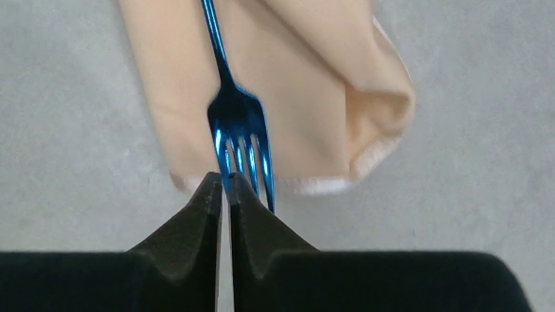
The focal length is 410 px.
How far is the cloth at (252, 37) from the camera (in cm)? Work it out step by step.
Physical size ~ 9.4 cm
Endpoints: (138, 68), (370, 5)
Size in the image = sqrt((370 - 138)**2 + (68 - 5)**2) = 240 px
Depth = focal length * physical size / size in the image = 410 * 9.4 / 240 = 16.1 cm
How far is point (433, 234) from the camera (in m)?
0.223
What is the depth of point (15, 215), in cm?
20.0
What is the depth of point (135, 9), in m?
0.163
